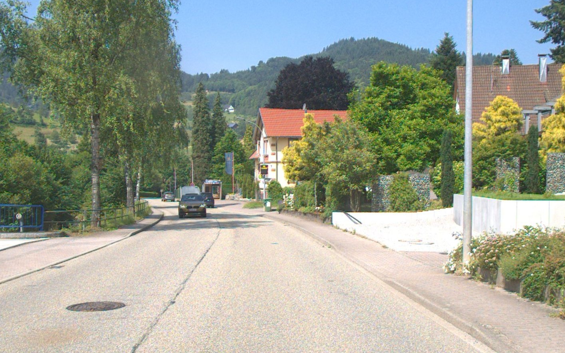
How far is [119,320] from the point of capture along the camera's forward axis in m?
7.98

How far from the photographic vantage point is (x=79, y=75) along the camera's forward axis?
83.4 feet

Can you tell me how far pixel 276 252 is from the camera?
57.8ft

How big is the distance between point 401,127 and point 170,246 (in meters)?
22.7

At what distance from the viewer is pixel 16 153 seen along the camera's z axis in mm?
40354

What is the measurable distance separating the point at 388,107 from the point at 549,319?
33.3 m

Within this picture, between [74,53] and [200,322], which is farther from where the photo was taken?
[74,53]

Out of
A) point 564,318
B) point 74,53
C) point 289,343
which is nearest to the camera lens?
point 289,343

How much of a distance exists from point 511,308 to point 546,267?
39.9 inches

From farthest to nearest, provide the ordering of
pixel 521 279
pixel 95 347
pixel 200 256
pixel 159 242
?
pixel 159 242, pixel 200 256, pixel 521 279, pixel 95 347

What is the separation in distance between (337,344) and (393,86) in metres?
34.6

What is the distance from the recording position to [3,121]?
1575 inches

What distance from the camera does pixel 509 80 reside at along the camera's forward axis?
61.2 m

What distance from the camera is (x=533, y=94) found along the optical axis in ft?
196

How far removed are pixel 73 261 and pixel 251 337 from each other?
986cm

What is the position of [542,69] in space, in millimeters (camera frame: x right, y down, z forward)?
(24055, -9444, 60655)

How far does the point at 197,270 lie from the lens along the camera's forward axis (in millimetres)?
13190

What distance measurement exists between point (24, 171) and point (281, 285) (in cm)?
3129

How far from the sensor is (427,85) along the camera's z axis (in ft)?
134

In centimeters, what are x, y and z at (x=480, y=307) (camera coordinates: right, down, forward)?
(257, 162, 839)

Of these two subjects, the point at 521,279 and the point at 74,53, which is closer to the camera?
the point at 521,279

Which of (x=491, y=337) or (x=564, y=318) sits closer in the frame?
(x=491, y=337)

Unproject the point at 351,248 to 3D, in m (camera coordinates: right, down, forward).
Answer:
(1.95, 1.96, 18.42)
